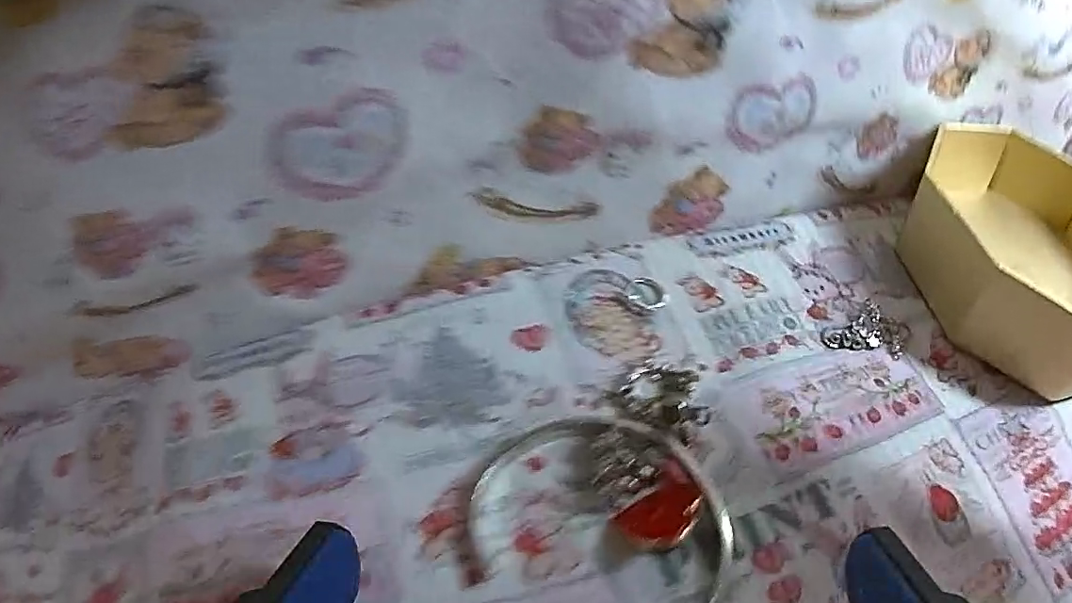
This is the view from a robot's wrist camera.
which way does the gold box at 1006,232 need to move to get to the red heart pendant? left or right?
left

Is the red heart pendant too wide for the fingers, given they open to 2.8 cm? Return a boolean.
false

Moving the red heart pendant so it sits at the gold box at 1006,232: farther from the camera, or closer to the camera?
farther

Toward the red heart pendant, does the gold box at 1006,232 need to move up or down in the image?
down

